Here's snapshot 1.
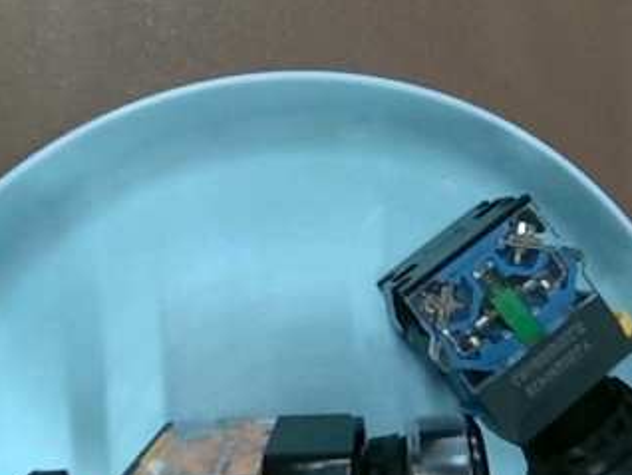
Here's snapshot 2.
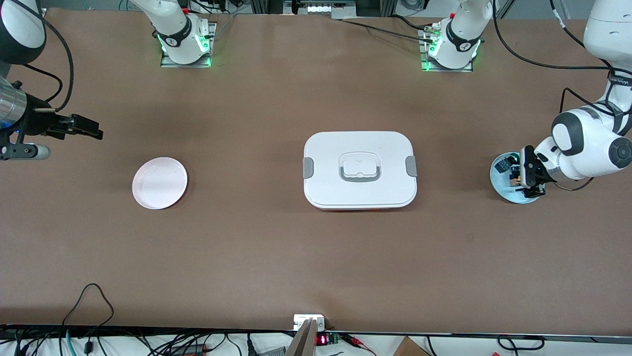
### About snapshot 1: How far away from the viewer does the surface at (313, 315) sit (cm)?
Estimated at 17.1 cm.

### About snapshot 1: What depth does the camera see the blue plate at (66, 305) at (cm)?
Its depth is about 16.5 cm.

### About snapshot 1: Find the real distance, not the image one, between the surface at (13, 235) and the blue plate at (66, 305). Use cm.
About 1.9 cm.

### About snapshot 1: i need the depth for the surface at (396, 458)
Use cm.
Approximately 14.6 cm.

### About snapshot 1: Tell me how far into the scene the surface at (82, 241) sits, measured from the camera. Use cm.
I'd say 16.3 cm.

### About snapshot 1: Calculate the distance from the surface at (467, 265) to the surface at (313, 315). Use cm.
Just about 3.9 cm.

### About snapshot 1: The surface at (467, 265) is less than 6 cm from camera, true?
No.

